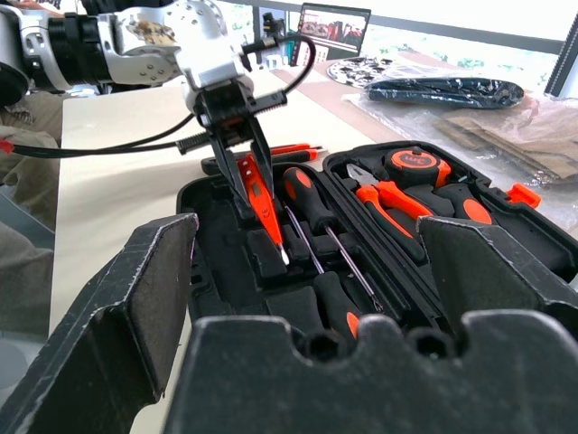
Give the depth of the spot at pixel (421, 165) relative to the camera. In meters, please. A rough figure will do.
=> 0.35 m
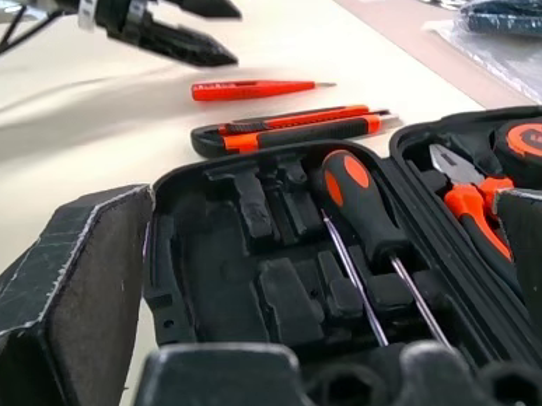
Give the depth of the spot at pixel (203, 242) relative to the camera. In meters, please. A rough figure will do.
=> 0.32 m
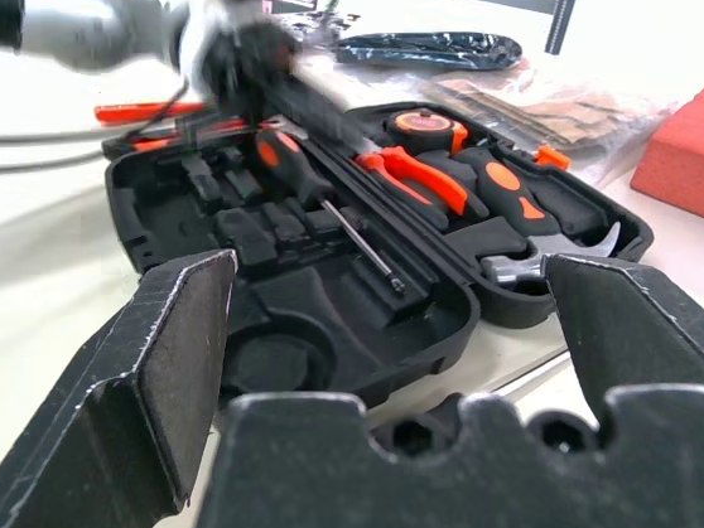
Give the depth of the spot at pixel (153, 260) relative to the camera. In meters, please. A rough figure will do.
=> 0.26 m
